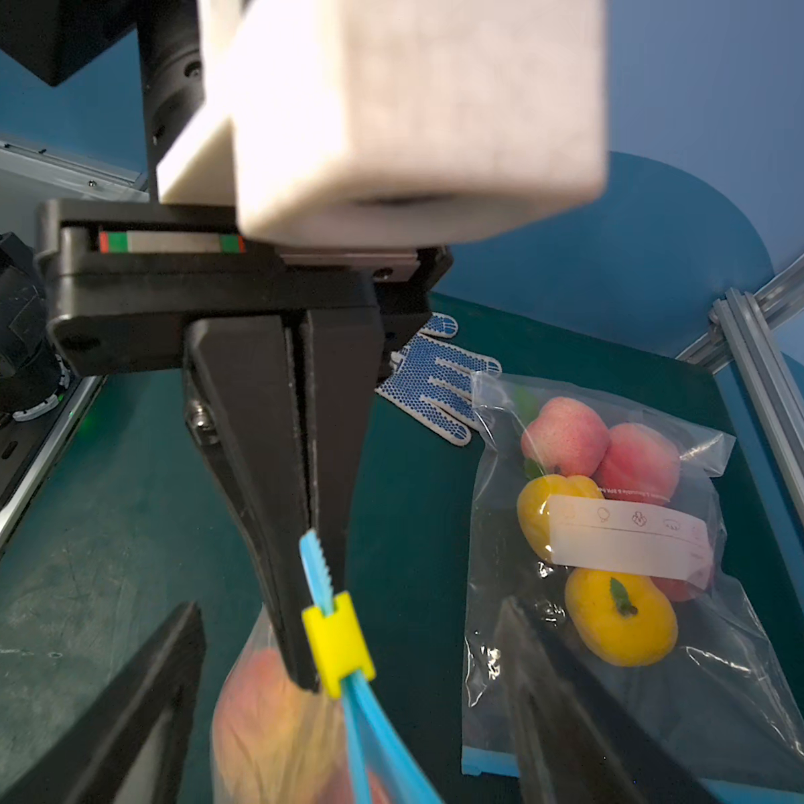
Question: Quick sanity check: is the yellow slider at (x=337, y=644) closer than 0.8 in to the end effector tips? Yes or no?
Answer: Yes.

